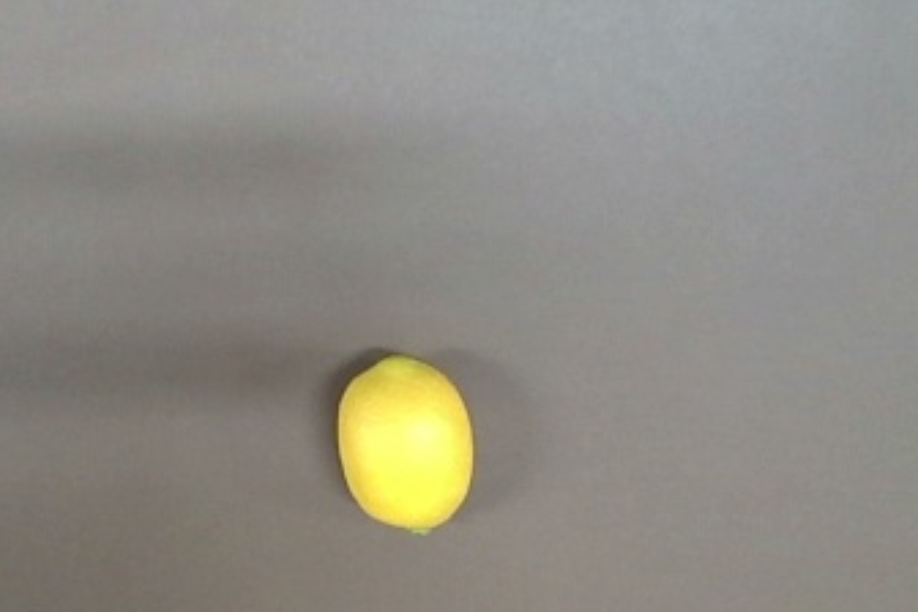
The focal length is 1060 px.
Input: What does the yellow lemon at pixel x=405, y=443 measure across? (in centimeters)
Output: Around 6.0 centimeters.
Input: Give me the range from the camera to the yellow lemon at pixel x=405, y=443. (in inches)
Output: Around 18.6 inches.
